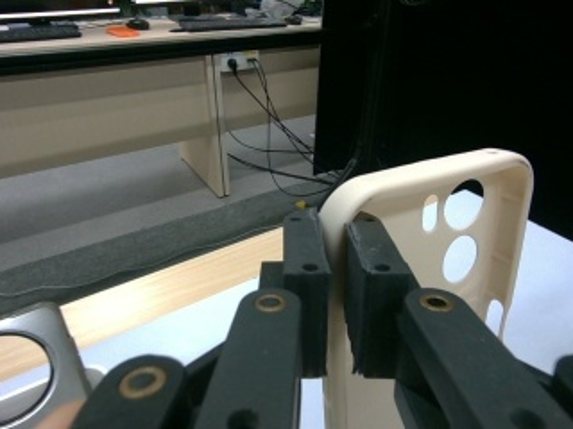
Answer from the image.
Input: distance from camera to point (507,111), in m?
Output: Looks like 1.092 metres.
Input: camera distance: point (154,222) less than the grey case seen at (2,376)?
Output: No
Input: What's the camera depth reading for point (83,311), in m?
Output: 0.448 metres.
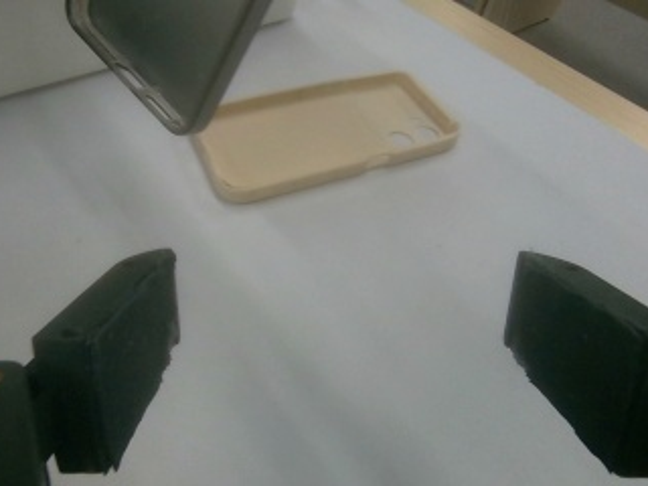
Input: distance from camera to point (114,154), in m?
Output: Looks like 0.258 metres.
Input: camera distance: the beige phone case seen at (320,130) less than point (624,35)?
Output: Yes
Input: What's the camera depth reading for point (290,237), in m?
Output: 0.241 metres.
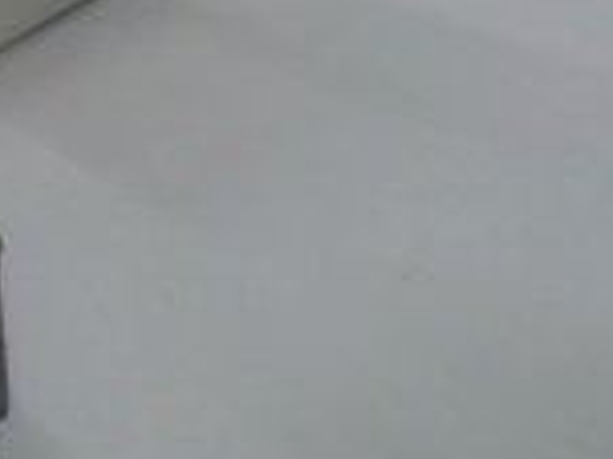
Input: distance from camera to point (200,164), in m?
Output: Looks like 0.340 metres.
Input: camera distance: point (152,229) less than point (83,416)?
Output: No
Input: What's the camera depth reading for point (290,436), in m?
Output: 0.251 metres.
